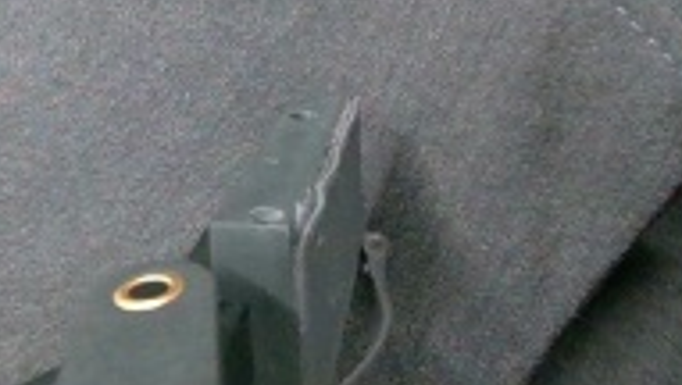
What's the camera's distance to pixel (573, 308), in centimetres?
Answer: 9.5 cm.
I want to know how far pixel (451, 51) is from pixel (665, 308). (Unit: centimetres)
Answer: 5.3 cm.
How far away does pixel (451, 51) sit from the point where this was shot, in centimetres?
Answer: 12.6 cm.
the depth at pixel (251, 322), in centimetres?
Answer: 7.3 cm.
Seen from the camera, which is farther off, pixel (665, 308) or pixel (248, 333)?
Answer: Pixel (665, 308).
